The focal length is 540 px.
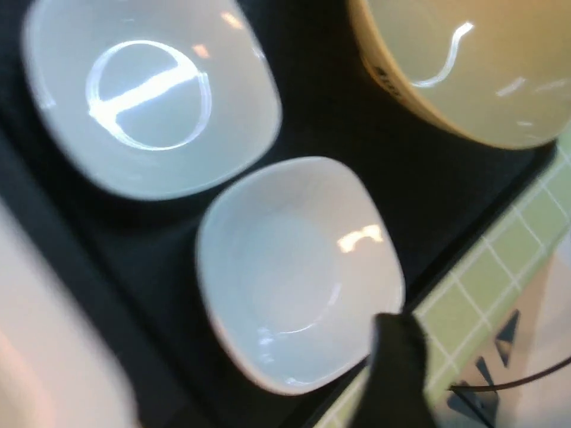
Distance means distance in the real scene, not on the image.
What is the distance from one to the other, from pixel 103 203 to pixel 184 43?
0.108 metres

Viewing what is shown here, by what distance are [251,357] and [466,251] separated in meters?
0.200

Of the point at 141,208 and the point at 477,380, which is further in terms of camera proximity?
the point at 477,380

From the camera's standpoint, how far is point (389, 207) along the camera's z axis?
381mm

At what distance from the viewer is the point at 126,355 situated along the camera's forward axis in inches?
9.93

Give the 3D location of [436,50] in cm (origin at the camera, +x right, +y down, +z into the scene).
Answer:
(12.1, -13.1, 42.9)

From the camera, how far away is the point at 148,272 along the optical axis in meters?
0.293

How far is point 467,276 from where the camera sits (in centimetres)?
40.6

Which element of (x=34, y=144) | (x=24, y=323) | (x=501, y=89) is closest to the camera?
(x=24, y=323)

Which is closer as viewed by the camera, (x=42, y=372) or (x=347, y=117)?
(x=42, y=372)

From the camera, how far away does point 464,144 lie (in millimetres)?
430

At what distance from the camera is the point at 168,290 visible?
296 mm

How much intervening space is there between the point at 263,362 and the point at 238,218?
0.081 meters

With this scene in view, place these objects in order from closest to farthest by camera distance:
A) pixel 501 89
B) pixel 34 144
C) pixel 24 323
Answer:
pixel 24 323
pixel 34 144
pixel 501 89

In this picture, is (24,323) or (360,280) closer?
(24,323)

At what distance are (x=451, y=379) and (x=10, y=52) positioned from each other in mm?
342

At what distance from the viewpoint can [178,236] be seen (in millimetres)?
305

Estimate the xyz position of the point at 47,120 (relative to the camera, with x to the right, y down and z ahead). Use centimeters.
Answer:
(-11.4, -4.5, 26.5)

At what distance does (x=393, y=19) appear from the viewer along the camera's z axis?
0.419m

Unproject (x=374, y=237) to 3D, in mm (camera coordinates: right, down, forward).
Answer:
(56, 15, 336)

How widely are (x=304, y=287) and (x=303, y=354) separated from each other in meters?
0.041

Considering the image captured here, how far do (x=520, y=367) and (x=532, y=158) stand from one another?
19.9cm

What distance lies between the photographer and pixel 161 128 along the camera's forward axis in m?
0.311
